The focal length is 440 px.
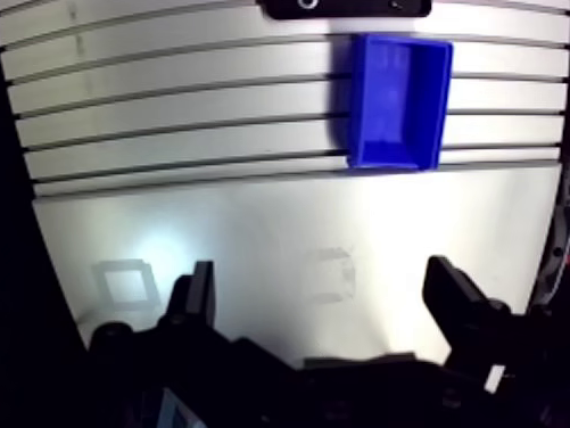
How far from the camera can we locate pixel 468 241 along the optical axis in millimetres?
625

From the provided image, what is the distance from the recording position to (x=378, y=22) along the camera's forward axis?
0.49 m

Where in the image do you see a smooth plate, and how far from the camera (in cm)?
[277,239], 60.7 cm

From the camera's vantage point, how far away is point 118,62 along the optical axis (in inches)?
19.50

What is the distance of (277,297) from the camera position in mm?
653

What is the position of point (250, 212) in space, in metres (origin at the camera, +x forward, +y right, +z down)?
(0.585, -0.046, -0.002)

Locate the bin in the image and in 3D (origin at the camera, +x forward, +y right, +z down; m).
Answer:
(397, 100), at (0.534, 0.146, -0.144)

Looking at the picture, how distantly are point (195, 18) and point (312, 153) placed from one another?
227 mm

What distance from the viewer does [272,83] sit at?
0.52 m

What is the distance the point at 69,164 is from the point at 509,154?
626mm

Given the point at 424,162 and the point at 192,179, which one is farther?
the point at 192,179

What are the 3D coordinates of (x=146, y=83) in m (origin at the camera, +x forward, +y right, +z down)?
(0.507, -0.170, -0.163)

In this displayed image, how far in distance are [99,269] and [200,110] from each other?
0.29 meters

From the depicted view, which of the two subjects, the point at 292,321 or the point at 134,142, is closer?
the point at 134,142

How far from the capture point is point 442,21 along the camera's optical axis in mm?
487

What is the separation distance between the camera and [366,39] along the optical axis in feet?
1.42

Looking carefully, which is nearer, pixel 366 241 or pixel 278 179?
pixel 278 179

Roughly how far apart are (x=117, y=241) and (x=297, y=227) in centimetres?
25.8

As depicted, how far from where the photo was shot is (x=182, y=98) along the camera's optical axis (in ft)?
1.71

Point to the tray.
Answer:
[345,6]
